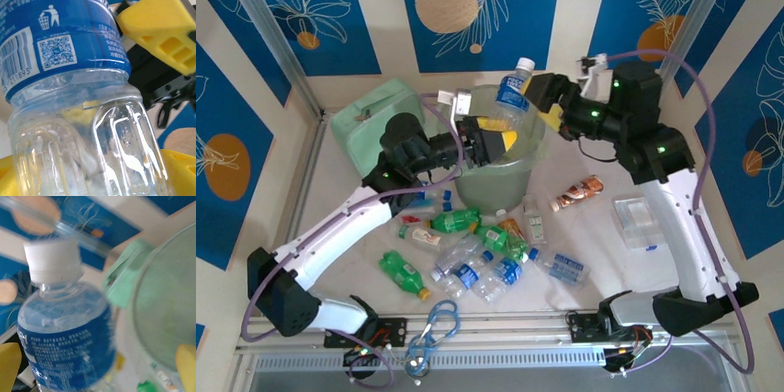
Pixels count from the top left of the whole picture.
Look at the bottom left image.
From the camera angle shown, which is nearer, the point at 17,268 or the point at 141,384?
the point at 141,384

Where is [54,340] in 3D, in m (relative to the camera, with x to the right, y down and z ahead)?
(-0.029, 0.032, 0.109)

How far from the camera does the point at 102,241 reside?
34.38 inches

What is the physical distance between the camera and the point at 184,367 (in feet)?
0.285

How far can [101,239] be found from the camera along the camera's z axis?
856 millimetres

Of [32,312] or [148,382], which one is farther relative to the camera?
[148,382]

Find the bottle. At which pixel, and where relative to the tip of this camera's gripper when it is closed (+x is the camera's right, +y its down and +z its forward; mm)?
[64,338], offset (-23, -3, 15)

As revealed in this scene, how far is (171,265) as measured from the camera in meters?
0.361

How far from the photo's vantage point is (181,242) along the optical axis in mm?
323

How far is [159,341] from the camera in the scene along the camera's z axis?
1.046ft

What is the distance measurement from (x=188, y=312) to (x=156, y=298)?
0.381ft

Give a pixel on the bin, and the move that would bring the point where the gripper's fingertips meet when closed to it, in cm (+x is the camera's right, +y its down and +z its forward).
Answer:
[182,298], offset (21.3, -2.3, 31.2)

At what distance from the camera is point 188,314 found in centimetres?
42.2

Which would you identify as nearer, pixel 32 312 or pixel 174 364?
pixel 32 312

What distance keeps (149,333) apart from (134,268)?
270 millimetres

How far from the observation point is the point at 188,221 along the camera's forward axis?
0.592 meters

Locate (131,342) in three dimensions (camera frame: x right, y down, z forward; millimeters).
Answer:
(152, 219, 726)

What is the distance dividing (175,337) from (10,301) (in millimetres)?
648

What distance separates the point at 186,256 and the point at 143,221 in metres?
0.370
